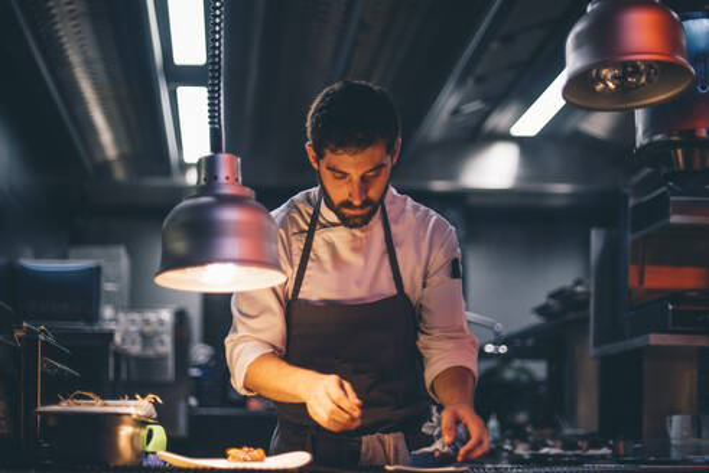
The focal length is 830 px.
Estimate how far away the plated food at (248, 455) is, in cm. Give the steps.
Endpoints: (225, 454), (265, 454)
Actual size ≈ 6.8 cm
Size in pixels = 265 - 225 = 40 px
Depth = focal length * actual size / size in pixels = 830 * 6.8 / 40 = 141.1 cm
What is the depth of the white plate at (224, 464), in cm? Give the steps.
Endpoints: (162, 460), (312, 460)
Actual size ≈ 24.1 cm
Size in pixels = 312 - 162 = 150 px
Depth = focal length * actual size / size in pixels = 830 * 24.1 / 150 = 133.4 cm
